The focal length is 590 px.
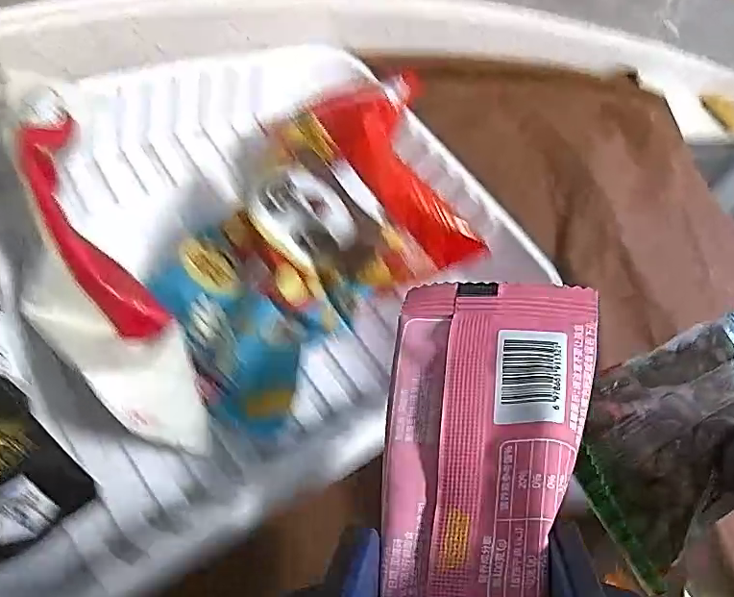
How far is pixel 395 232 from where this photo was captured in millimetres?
230

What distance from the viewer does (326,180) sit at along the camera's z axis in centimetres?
23.4

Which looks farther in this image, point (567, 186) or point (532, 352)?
point (567, 186)

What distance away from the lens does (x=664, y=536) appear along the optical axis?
132 mm

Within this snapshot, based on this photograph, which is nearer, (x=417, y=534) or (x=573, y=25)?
(x=417, y=534)

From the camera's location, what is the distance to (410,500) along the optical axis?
11.4 centimetres

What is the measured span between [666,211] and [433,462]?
0.443 metres

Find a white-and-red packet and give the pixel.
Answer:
[94, 294]

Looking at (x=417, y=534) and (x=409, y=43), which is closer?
(x=417, y=534)

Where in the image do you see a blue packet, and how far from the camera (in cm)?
(248, 333), 22.5 cm

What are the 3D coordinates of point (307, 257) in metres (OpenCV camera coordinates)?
(-0.022, -0.016, 0.225)

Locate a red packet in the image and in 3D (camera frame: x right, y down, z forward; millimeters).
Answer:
(382, 179), at (6, -50, 249)

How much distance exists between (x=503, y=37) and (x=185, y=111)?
0.267 meters

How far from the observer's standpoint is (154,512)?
0.197 metres

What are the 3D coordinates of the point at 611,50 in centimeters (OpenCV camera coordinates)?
(23.9, -26.6, 54.7)

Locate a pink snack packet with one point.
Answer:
(478, 525)

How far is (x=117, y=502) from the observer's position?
0.194 metres

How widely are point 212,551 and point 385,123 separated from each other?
0.643 feet

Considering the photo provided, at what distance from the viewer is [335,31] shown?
0.356 metres

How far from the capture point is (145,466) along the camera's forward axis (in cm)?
20.6

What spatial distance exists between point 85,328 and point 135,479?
0.188 ft
